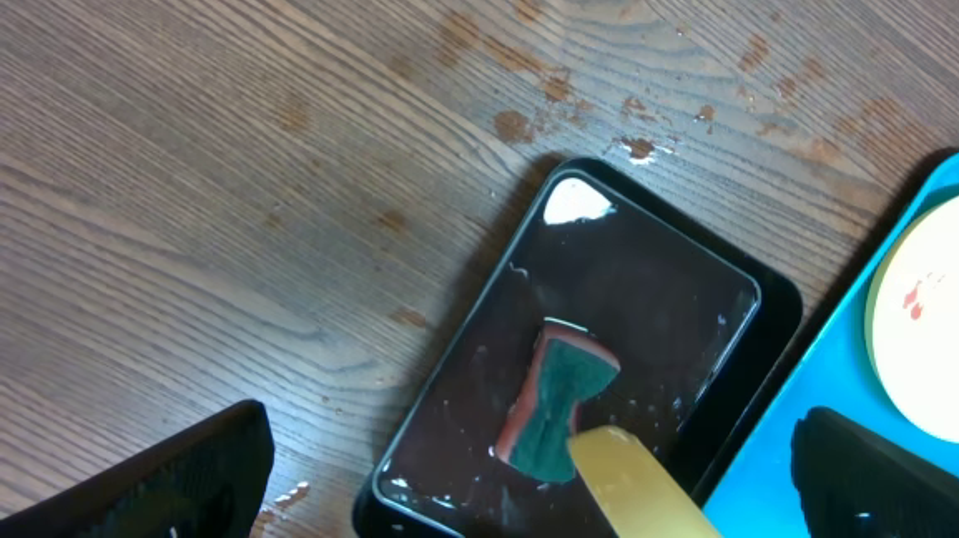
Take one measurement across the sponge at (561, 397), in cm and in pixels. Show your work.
Actual size ≈ 9.8 cm
Endpoints: (530, 475), (587, 333)
Size in pixels = √((587 - 530)² + (475 - 333)²) = 153 px
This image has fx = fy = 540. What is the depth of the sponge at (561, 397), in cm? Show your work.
Distance = focal length · actual size / size in pixels = 540 · 9.8 / 153 = 34.6 cm
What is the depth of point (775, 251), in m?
0.37
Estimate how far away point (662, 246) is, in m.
0.36
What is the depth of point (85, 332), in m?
0.32
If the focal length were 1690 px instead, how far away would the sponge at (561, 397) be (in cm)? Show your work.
Distance = focal length · actual size / size in pixels = 1690 · 9.8 / 153 = 108.2 cm
